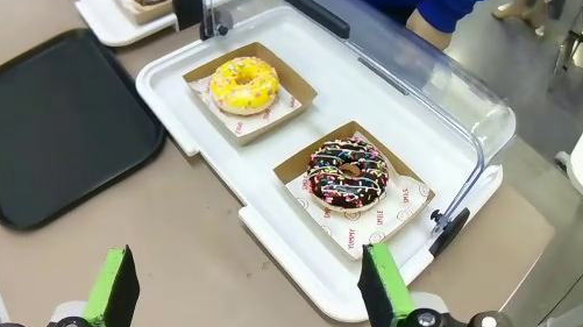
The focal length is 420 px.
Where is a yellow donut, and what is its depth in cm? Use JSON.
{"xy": [244, 84], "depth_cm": 58.0}
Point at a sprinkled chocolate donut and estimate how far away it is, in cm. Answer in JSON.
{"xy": [348, 171], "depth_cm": 47.5}
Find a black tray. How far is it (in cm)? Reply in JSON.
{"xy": [61, 125], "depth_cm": 55.6}
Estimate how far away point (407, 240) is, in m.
0.439
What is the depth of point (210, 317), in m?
0.393
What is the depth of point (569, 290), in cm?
117.7
